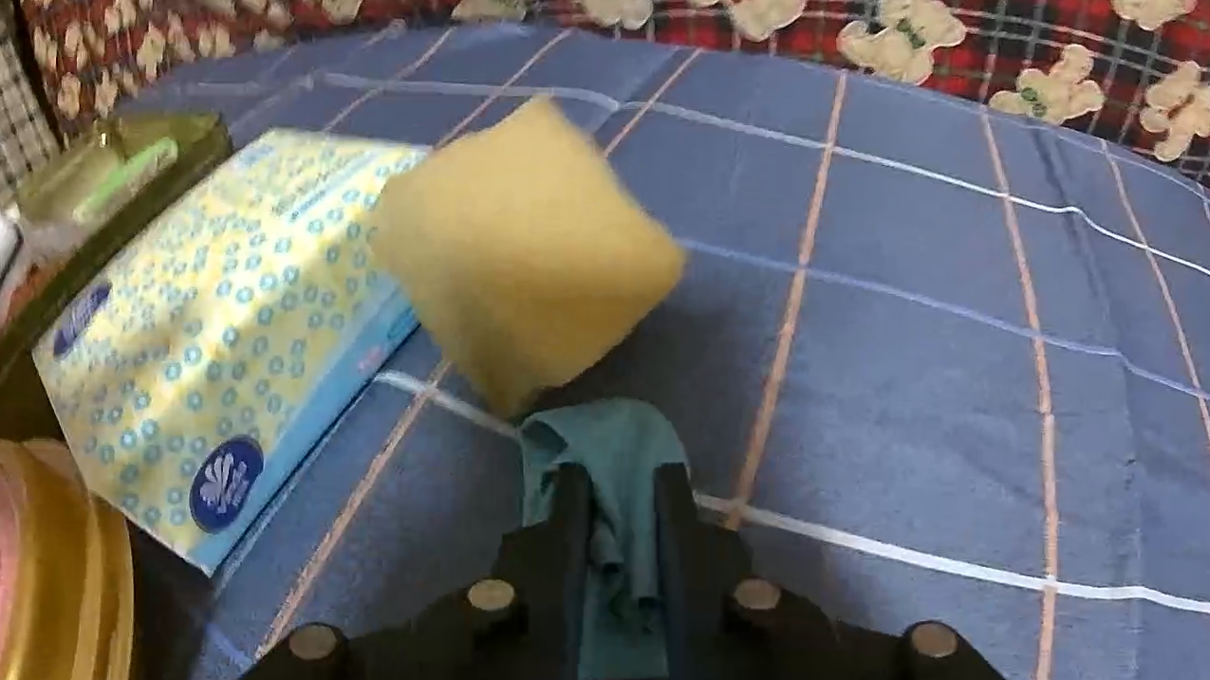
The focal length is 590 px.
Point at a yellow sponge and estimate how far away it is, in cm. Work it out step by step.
Location: (529, 257)
Endpoints: (437, 149), (605, 355)
Size in pixels = √((605 - 437)² + (355 - 149)²) = 266 px
Actual size ≈ 6.3 cm
Distance = focal length × actual size / size in pixels = 590 × 6.3 / 266 = 14.0 cm
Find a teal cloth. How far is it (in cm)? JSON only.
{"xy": [619, 485], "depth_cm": 11.4}
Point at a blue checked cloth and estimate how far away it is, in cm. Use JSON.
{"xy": [1036, 342], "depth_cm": 16.1}
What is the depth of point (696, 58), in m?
0.32
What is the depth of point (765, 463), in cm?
14.2
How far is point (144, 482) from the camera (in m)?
0.09
